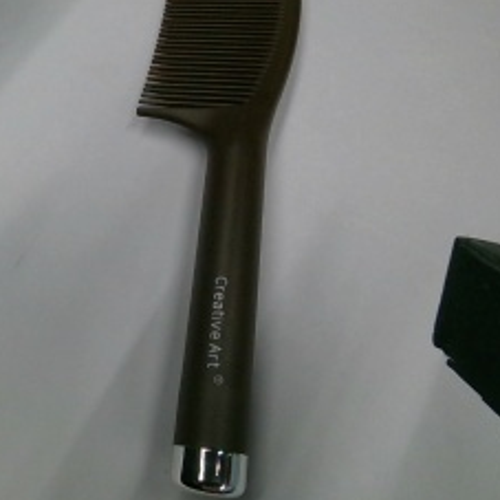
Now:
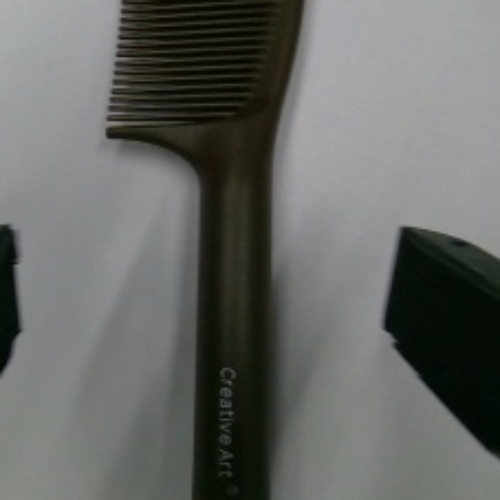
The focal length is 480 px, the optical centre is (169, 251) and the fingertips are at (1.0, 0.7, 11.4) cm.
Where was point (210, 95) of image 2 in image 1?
[223, 81]
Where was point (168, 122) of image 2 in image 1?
[188, 102]
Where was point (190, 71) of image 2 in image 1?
[209, 60]
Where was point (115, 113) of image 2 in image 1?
[146, 97]
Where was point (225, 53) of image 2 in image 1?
[239, 47]
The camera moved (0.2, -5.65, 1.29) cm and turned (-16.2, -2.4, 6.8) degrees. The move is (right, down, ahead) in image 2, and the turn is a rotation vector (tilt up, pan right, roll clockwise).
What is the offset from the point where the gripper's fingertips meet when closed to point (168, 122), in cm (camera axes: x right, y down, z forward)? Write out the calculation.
Match in image 1: (188, 102)
Lens distortion: small
Without the rotation = (188, 102) rotated by (16.2, 2.4, -6.8) degrees = (183, -69)
Shift in y = -69 − 122 = -191 px
Pixels from centre = -69 − 251 = -320 px
Depth = (focal length × move down − pixels from centre × move ahead) / shift = (480 × (-5.65) − (-320) × 1.29) / (-191) = (-2712 − (-412.8)) / (-191) = -2299.2 / (-191) = 12.0 cm
Right of the camera = (x − centre x) × depth / focal length = (168 − 169) × 12.0 / 480 = 0.0 cm
Down from the camera = (y − centre y) × depth / focal length = (122 − 251) × 12.0 / 480 = -3.2 cm
Offset = (right, down, depth) − fingertips = (0.0, -3.2, 12.0) − (1.0, 0.7, 11.4) = (-1.0, -3.9, 0.6) cm
Would closing now pinch that exact spot? no
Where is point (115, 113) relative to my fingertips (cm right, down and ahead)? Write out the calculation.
Match in image 1: (146, 97)
Lens distortion: small
Without the rotation = (146, 97) rotated by (16.2, 2.4, -6.8) degrees = (135, -68)
Shift in y = -68 − 113 = -181 px
Pixels from centre = -68 − 251 = -319 px
Depth = (focal length × move down − pixels from centre × move ahead) / shift = (480 × (-5.65) − (-319) × 1.29) / (-181) = (-2712 − (-411.51)) / (-181) = -2300.49 / (-181) = 12.7 cm
Right of the camera = (x − centre x) × depth / focal length = (115 − 169) × 12.7 / 480 = -1.4 cm
Down from the camera = (y − centre y) × depth / focal length = (113 − 251) × 12.7 / 480 = -3.7 cm
Offset = (right, down, depth) − fingertips = (-1.4, -3.7, 12.7) − (1.0, 0.7, 11.4) = (-2.4, -4.4, 1.3) cm
Would closing now pinch that exact spot? no
